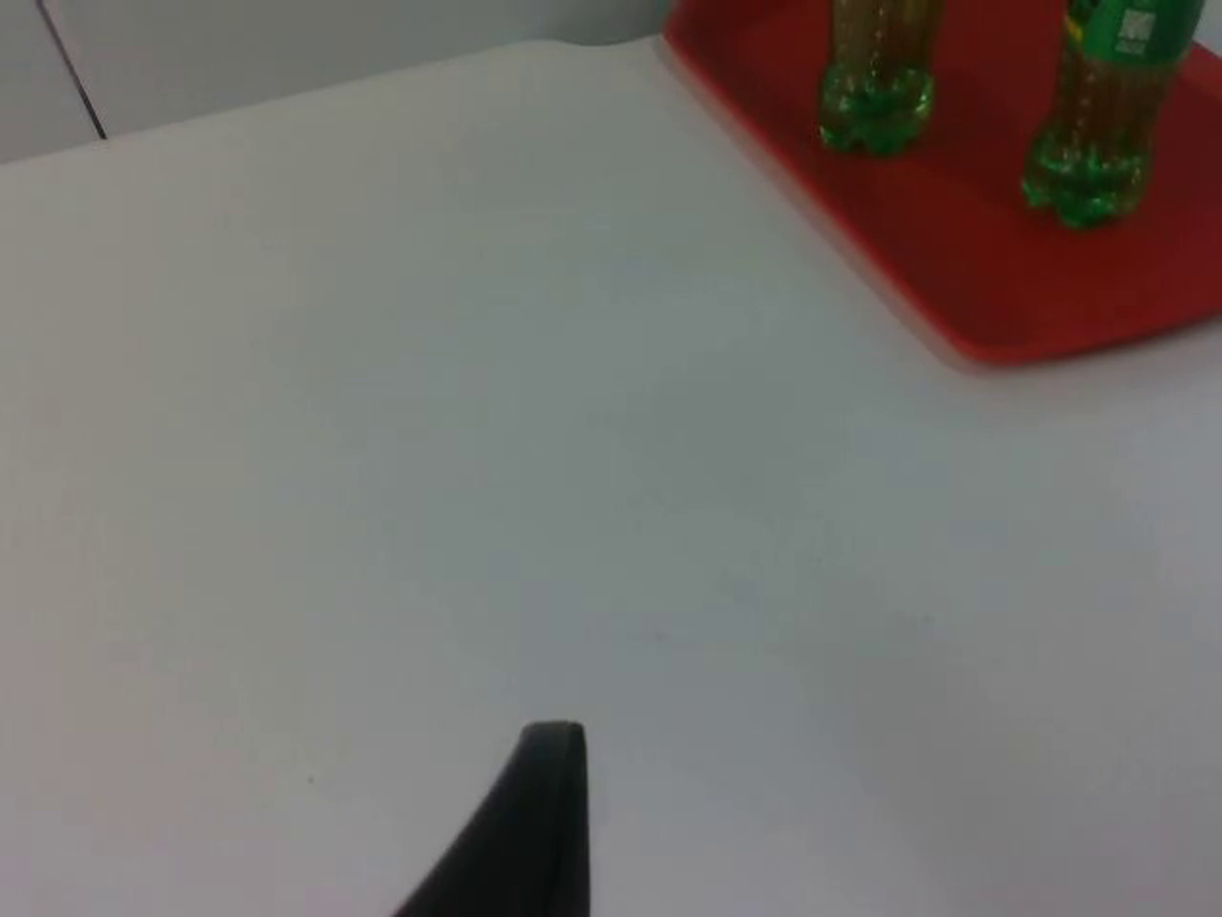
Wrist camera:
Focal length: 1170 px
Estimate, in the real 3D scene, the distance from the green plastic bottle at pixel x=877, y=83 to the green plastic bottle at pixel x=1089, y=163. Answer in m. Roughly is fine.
about 0.12 meters
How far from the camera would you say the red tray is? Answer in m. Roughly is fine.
about 0.60 meters
